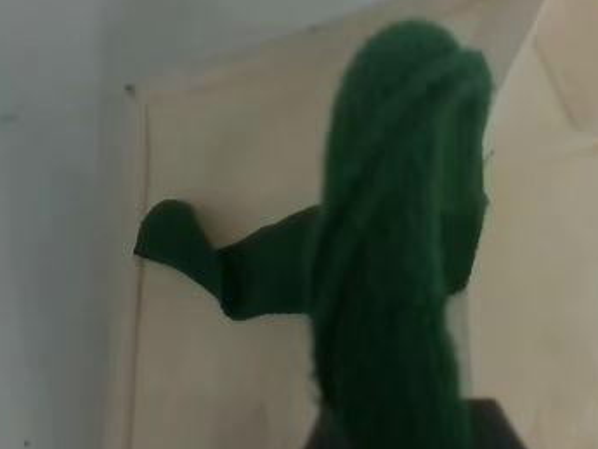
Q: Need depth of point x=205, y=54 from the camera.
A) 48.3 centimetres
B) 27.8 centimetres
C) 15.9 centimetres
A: A
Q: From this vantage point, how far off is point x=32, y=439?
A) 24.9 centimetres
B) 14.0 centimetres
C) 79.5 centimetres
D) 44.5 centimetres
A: D
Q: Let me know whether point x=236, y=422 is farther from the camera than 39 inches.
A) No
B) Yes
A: A
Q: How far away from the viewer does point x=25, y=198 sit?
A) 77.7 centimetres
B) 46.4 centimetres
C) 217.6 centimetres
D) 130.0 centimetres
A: B
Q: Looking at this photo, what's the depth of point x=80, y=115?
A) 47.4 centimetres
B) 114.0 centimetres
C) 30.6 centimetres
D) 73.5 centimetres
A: A
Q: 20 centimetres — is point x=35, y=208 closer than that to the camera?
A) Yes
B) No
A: B
